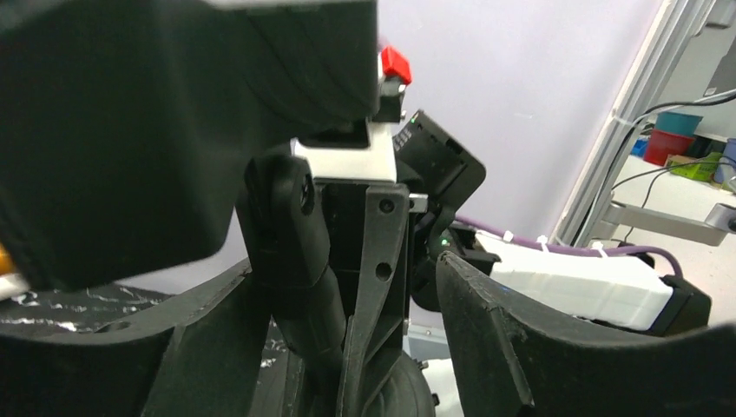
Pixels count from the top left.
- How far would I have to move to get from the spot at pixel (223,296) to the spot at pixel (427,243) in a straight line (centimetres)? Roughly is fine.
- Around 22 centimetres.
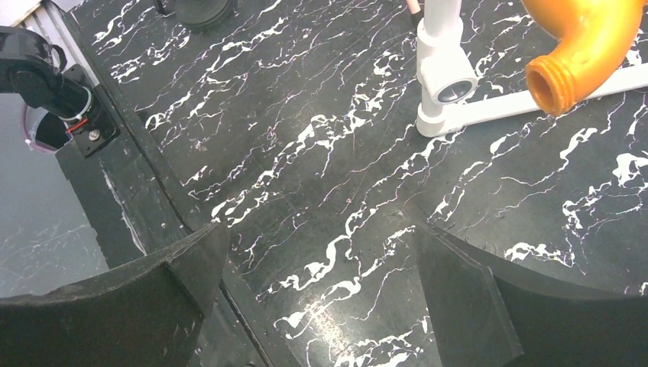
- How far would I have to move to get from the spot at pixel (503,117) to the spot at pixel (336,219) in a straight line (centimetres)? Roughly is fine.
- Around 24 centimetres.
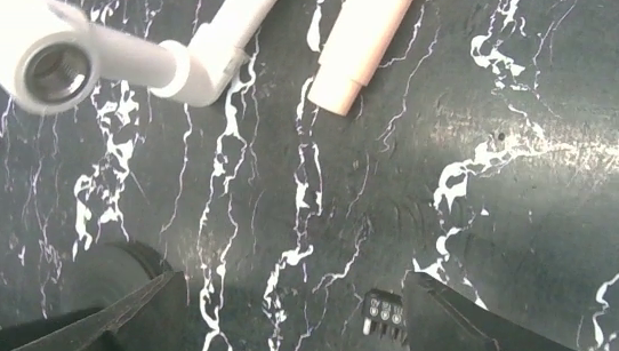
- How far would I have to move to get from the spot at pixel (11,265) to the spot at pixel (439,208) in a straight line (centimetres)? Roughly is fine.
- Around 38 centimetres.
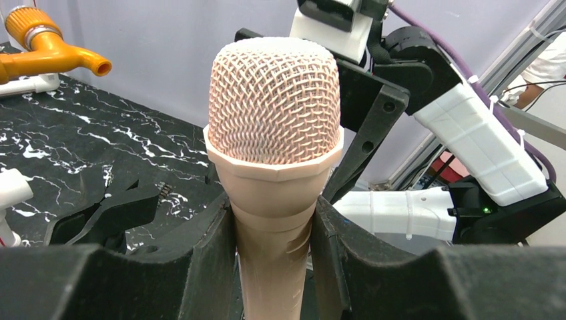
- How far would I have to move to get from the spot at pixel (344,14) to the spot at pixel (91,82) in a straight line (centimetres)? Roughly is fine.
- Around 72 centimetres.
